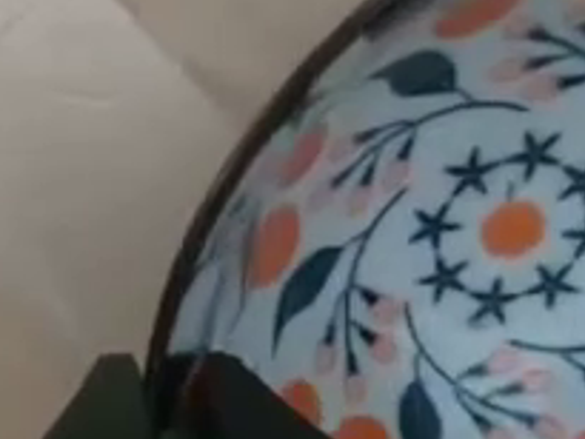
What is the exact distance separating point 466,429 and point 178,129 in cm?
6.4

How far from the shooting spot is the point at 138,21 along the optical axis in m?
0.150

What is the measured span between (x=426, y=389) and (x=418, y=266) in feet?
0.060

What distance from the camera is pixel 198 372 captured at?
0.101m

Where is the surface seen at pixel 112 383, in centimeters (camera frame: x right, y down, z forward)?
(-1.8, 1.7, 9.1)

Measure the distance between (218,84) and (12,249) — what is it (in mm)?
44

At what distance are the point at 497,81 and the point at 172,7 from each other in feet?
0.168

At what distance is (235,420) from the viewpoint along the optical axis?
0.086m

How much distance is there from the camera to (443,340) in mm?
143

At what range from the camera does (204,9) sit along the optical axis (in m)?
0.153

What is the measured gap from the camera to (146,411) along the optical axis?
0.284 ft

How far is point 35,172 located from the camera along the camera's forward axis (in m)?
0.148

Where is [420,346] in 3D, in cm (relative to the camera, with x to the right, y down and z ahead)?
(1.8, 1.9, 14.2)

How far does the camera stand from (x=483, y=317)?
145mm

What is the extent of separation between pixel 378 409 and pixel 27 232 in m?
0.062

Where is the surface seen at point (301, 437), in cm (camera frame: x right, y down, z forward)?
(0.1, 1.9, 8.2)

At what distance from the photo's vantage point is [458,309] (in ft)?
0.471

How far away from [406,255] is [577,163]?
0.090 feet
